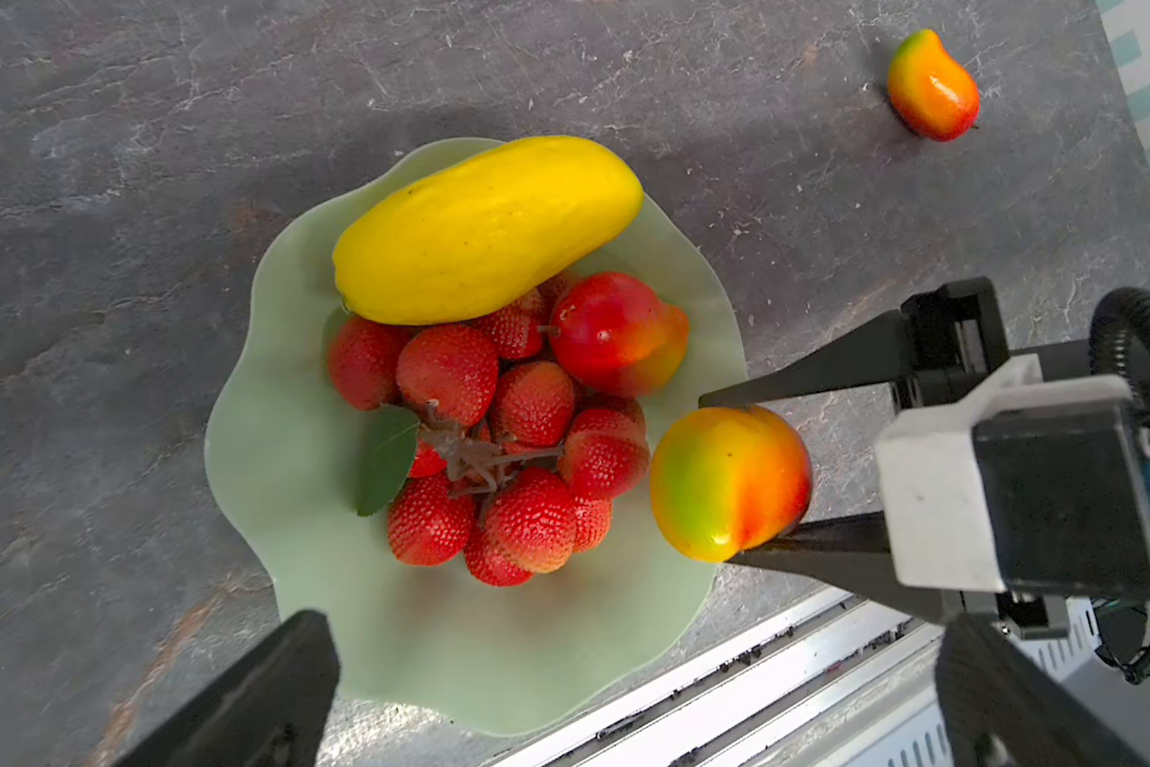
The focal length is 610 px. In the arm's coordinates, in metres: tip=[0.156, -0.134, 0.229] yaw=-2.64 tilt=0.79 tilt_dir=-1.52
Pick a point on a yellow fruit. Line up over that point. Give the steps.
Yellow fruit: pixel (503, 218)
Going straight down, the gripper lands at: (451, 531)
Offset right in the picture ≈ 0.004 m
Offset up in the picture ≈ 0.109 m
Picture right, in the arm's axes = (cos(yaw), sin(yaw)) = (cos(-2.64), sin(-2.64)) = (-0.877, -0.481)
Picture up, in the arm's axes = (-sin(yaw), cos(yaw)) = (0.481, -0.877)
Move = offset right × picture right + offset up × picture up = 0.004 × (-0.877, -0.481) + 0.109 × (0.481, -0.877) = (0.049, -0.098) m
New position = tip + move = (0.156, -0.134) + (0.049, -0.098) = (0.205, -0.232) m
Length of the move = √(0.049² + (-0.098)²) = 0.110 m
Already lined up (within 0.02 m)? 0.110 ≥ 0.02, so no
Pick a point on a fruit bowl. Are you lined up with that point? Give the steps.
Fruit bowl: pixel (479, 652)
Going straight down, the gripper lands at: (451, 531)
Offset right in the picture ≈ 0.014 m
Offset up in the picture ≈ -0.044 m
Picture right, in the arm's axes = (cos(yaw), sin(yaw)) = (cos(-2.64), sin(-2.64)) = (-0.877, -0.481)
Picture up, in the arm's axes = (-sin(yaw), cos(yaw)) = (0.481, -0.877)
Move = offset right × picture right + offset up × picture up = 0.014 × (-0.877, -0.481) + (-0.044) × (0.481, -0.877) = (-0.033, 0.032) m
New position = tip + move = (0.156, -0.134) + (-0.033, 0.032) = (0.123, -0.102) m
Length of the move = √((-0.033)² + 0.032²) = 0.046 m
Lined up (within 0.02 m)? 0.046 ≥ 0.02, so no
